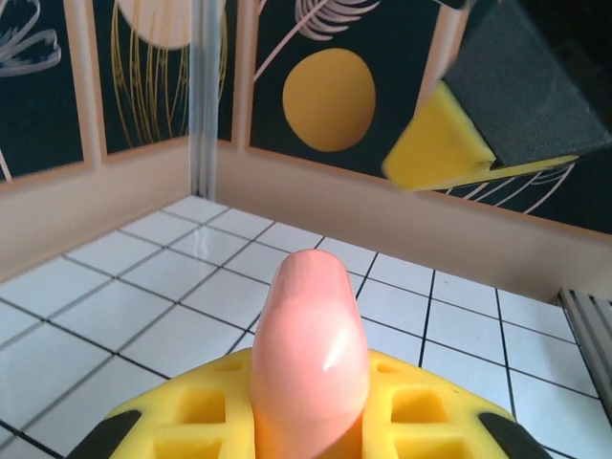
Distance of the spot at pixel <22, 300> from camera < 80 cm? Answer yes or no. yes
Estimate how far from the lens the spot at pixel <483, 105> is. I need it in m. 0.121 m
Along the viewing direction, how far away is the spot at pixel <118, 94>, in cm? 58.4 cm
